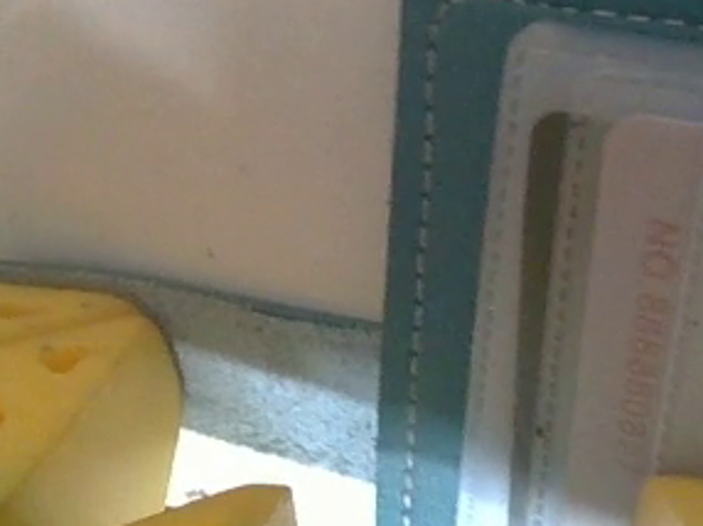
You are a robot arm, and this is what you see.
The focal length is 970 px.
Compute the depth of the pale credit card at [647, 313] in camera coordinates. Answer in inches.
3.2 in

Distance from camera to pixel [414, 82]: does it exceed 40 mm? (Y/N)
Y

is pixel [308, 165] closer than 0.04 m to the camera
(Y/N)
N

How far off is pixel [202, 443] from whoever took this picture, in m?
0.128 m

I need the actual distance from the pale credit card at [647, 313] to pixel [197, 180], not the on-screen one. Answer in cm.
5.2 cm

